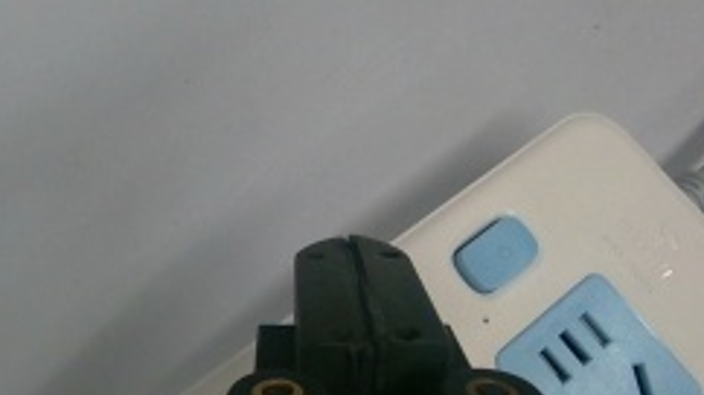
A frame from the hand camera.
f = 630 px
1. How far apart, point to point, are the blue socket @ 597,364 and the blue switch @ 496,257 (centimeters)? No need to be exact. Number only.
3
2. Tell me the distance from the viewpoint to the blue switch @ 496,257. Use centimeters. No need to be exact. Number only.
14
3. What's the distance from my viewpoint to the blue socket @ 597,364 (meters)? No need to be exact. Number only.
0.13
